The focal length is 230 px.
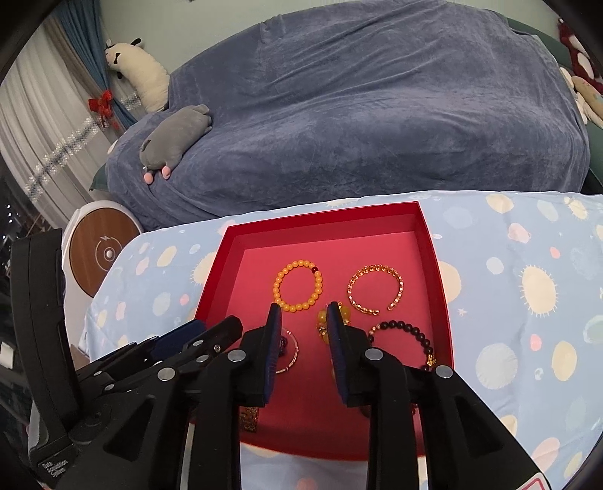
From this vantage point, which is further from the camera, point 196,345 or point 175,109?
point 175,109

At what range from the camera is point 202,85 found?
3.295 feet

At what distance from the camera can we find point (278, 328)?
0.104m

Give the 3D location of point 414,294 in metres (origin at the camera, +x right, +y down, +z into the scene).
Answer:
(0.115, 0.042, 0.218)

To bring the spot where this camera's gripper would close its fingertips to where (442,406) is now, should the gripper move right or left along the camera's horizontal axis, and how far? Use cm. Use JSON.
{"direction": "right", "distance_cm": 3.9}

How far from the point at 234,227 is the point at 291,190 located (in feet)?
1.709

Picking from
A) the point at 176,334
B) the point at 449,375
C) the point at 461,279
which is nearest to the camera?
the point at 449,375

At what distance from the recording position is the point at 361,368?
72 mm

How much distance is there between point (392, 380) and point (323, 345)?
0.542ft

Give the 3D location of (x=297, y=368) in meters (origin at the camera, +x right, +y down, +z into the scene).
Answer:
(-0.005, 0.112, 0.211)

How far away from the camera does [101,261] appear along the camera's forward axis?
78.6 centimetres

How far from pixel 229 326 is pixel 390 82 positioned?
0.988m

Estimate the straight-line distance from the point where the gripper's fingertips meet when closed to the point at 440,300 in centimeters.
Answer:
12.0

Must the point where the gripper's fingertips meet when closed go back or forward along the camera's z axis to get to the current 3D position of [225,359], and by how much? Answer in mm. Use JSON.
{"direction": "back", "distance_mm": 55}

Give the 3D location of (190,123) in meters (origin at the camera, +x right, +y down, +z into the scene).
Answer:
(-0.543, -0.630, 0.912)

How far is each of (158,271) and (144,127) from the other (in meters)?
1.126

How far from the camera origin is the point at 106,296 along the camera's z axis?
0.406 m

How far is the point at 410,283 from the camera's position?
8.95 inches

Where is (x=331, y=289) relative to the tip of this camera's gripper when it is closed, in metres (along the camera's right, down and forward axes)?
(0.031, 0.003, 0.125)

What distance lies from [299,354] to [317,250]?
13.0 centimetres

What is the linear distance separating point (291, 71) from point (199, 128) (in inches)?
20.39

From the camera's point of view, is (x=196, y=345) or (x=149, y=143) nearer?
(x=196, y=345)

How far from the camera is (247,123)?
0.903 meters

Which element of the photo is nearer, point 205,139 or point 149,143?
point 149,143

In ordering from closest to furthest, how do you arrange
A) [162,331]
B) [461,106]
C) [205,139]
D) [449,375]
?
[449,375] < [162,331] < [461,106] < [205,139]

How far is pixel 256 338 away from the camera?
0.300ft

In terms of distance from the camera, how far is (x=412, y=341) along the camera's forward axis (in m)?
0.191
